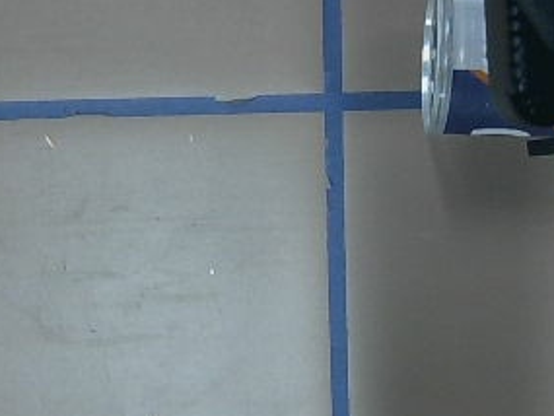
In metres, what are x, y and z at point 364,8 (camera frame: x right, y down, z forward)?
(0.046, -0.105, 0.484)

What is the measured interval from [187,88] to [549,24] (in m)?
0.292

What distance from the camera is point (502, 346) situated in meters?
0.497

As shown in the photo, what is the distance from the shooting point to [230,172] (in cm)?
49.8

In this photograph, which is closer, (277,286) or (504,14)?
(504,14)

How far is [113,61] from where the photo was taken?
49.6cm

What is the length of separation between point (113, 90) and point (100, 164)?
0.040m

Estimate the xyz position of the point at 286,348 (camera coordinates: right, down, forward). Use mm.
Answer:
(5, 79, 505)

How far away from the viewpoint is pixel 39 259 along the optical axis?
51.0 centimetres

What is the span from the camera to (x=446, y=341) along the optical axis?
49.9 cm

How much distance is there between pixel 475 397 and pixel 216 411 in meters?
0.146

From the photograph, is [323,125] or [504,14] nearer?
[504,14]

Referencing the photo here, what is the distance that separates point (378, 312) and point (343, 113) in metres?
0.111

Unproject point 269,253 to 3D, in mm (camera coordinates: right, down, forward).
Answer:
(-4, 25, 501)

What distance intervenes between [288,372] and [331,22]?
193 mm

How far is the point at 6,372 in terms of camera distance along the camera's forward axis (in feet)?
1.700

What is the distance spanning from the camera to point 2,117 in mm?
503

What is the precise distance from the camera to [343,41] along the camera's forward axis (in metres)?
0.487

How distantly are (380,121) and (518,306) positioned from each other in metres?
0.128

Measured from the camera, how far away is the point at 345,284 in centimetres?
50.0
